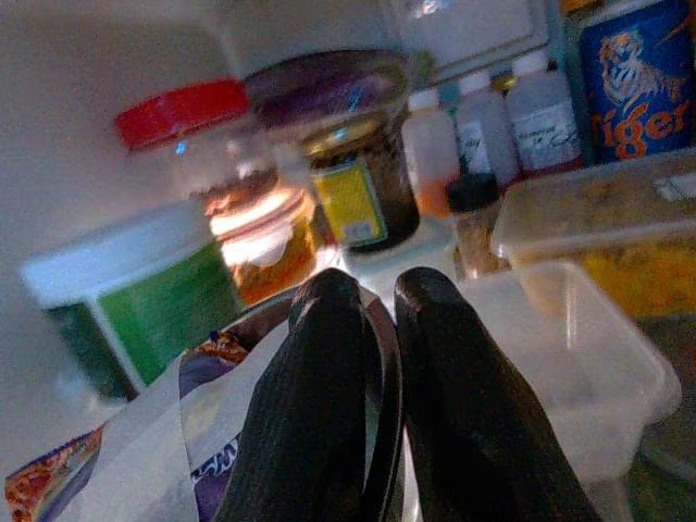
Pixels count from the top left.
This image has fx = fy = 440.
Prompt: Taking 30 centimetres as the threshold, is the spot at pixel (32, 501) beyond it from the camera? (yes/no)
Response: No

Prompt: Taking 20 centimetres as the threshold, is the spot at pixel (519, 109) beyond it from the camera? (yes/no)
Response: Yes

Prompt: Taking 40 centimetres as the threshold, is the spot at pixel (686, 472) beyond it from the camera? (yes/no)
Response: No

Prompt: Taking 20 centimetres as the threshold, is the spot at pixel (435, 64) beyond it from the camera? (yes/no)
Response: Yes

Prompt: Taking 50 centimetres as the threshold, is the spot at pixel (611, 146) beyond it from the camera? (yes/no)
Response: No

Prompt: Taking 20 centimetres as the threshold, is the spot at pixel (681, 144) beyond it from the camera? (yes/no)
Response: Yes

